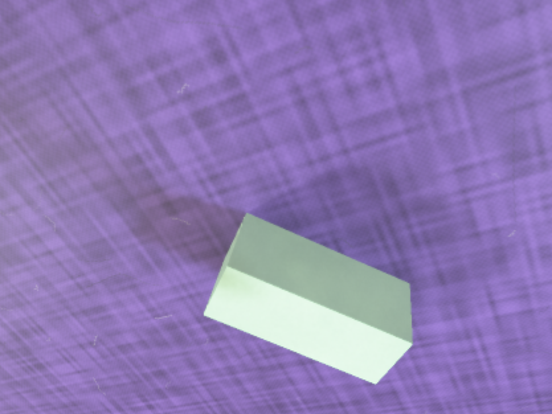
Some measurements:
**Question:** Tell me how far it is between the spot at pixel <82, 311> and the block located at <313, 300>. No need to be exact. Tell me briefly.
**Answer:** They're about 6 in apart.

**Question:** At what distance from the camera does the spot at pixel <147, 353> appear? No need to be exact. Tell me briefly.
**Answer:** 11 in.

**Question:** Camera-to-spot at pixel <35, 363> range? No need to be exact. Tell me briefly.
**Answer:** Maybe 12 in.

**Question:** I need the actual distance from the spot at pixel <147, 353> to the spot at pixel <103, 327>, not the on-screen one. No need to be exact. Tell me briefly.
**Answer:** Just about 1 in.

**Question:** When you look at this photo, can you tell me which of the two, the block located at <313, 300> or the spot at pixel <82, 311>, is positioned farther away from the camera that took it? Tell me briefly.
**Answer:** The spot at pixel <82, 311> is further away.

